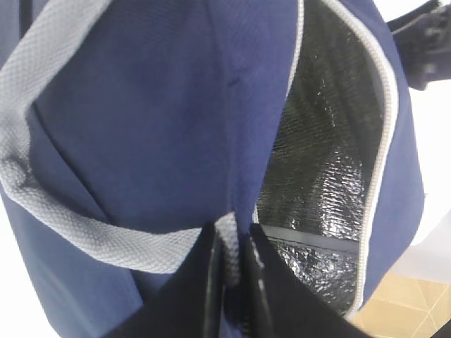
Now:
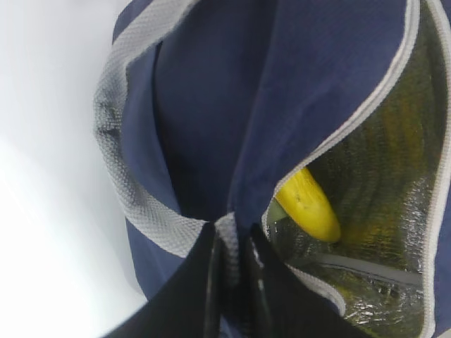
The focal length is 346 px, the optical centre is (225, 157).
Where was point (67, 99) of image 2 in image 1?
out of view
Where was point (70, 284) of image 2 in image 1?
out of view
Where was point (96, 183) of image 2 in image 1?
out of view
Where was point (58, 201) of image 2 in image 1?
out of view
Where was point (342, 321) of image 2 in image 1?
on the gripper
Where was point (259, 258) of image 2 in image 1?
on the gripper
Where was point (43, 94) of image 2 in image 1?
out of view
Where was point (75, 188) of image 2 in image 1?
out of view
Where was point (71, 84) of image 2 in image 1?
out of view
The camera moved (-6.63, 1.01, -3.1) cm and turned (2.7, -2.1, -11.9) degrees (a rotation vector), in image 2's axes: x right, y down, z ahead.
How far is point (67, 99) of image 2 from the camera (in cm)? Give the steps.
Match in image 1: out of view, so can't triangulate
Estimated depth ≈ 27.0 cm
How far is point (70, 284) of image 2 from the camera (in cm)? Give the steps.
Match in image 1: out of view, so can't triangulate
Estimated depth ≈ 26.0 cm
